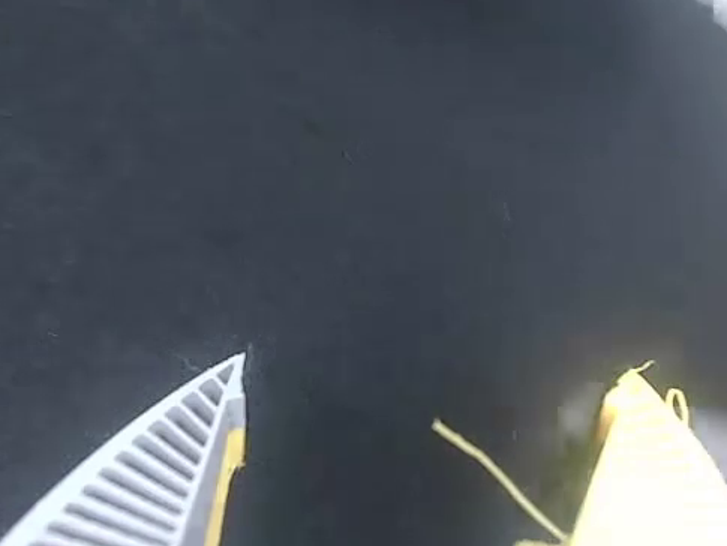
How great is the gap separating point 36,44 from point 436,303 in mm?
169

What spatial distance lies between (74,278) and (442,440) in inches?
5.37

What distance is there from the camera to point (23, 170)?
0.213 metres

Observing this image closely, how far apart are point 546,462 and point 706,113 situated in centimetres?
24.2

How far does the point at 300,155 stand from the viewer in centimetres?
26.0

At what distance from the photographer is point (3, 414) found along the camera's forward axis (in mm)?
186

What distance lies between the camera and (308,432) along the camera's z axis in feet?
0.721

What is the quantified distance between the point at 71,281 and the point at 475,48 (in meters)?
0.218

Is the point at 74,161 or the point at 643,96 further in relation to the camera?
the point at 643,96

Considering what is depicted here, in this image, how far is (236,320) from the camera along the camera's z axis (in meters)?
0.224

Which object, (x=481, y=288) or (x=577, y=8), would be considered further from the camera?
(x=577, y=8)

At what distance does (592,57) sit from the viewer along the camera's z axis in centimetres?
36.5

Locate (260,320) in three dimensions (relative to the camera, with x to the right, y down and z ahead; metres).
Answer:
(-0.035, 0.016, 0.228)

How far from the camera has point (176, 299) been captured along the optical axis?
0.218 m

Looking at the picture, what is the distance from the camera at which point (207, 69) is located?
0.840 feet

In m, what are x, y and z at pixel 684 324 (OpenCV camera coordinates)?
(0.149, 0.024, 0.320)

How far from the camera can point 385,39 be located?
0.306 metres

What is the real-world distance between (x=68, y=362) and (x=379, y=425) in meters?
0.102

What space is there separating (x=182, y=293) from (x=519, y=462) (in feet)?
0.455

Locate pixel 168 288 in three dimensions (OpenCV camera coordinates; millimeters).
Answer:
(-63, 5, 218)
